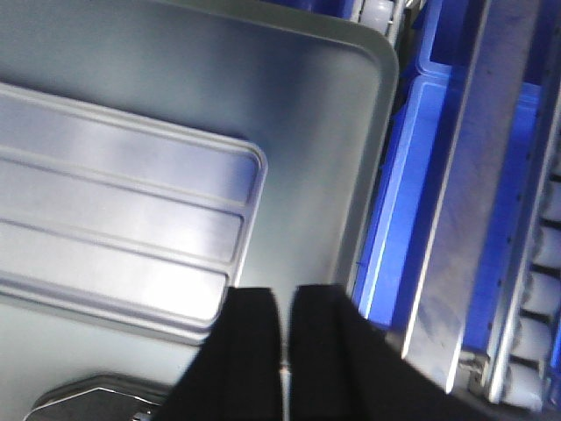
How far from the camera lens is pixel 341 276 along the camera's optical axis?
0.29 meters

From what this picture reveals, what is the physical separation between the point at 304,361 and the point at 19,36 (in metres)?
0.33

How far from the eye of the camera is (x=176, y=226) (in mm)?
286

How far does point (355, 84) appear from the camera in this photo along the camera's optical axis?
30.5 centimetres

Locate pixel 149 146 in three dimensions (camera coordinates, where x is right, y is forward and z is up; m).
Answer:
(-0.087, 0.293, 0.034)

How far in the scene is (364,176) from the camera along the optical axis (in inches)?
11.75

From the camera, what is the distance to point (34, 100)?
29.4 centimetres

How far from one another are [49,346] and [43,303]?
2.8 centimetres

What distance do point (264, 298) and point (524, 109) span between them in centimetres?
28.5

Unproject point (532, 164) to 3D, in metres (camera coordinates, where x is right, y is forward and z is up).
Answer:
(0.175, 0.302, 0.022)

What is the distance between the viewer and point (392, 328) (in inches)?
11.15

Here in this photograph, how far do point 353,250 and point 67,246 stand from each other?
18.7 centimetres

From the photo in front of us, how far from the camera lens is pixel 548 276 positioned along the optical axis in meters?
0.30

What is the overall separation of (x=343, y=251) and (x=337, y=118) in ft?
0.30

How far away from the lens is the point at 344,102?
305 mm

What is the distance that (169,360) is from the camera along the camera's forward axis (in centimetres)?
28.1

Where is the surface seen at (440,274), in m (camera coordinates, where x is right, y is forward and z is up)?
(0.097, 0.262, -0.047)

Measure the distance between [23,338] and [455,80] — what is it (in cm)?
33.1
